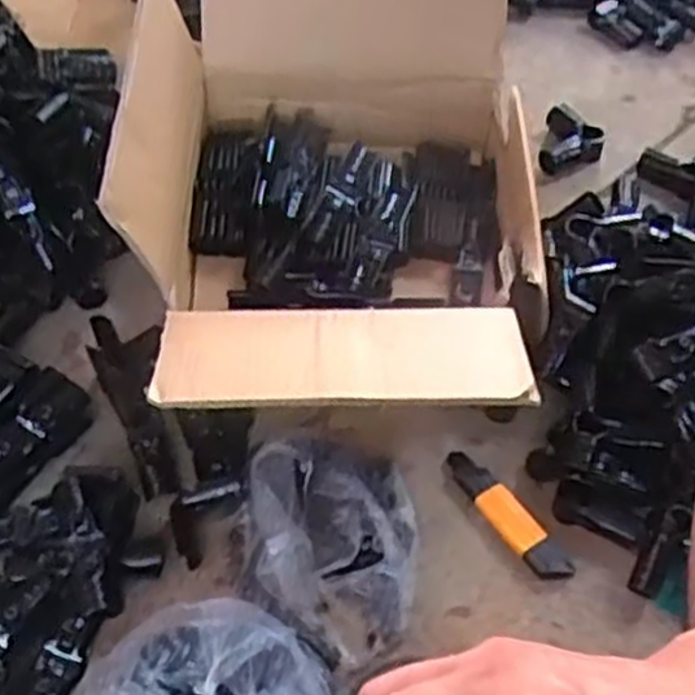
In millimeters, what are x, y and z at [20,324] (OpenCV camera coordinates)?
(-365, -24, 1090)

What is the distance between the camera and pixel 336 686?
28.86 inches

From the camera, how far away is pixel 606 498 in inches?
32.27

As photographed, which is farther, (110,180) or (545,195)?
(545,195)

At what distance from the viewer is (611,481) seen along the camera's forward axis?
2.712ft

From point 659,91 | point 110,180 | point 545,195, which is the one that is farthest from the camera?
point 659,91

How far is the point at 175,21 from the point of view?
95.7cm

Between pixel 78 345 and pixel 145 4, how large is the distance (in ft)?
1.103

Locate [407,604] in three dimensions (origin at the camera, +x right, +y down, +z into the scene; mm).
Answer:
(50, 216, 783)

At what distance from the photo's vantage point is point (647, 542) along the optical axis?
79.7 cm

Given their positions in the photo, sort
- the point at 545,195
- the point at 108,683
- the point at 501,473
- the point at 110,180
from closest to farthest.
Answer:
the point at 108,683, the point at 110,180, the point at 501,473, the point at 545,195

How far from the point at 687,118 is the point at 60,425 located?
0.863 metres

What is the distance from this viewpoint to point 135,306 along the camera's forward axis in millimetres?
1038

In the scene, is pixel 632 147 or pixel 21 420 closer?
pixel 21 420

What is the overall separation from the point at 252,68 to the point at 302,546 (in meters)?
0.539

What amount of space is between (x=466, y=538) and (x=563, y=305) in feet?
0.766

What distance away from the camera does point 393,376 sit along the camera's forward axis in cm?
75.2

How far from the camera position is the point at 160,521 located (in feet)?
2.791

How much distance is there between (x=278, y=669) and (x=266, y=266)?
1.292 ft

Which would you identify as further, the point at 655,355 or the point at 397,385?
the point at 655,355

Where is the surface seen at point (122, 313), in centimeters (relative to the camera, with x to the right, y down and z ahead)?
(-24.1, -3.5, 104.2)

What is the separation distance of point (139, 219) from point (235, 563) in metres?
0.304

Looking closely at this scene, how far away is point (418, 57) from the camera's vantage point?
40.83 inches
